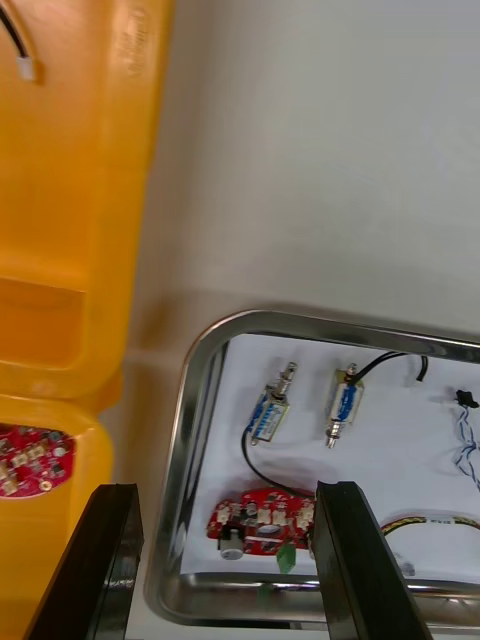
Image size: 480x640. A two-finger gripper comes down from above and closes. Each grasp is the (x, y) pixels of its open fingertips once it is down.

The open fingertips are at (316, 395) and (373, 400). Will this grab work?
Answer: Yes

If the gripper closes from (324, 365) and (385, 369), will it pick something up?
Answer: No

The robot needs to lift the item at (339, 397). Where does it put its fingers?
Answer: [[317, 402], [372, 400]]

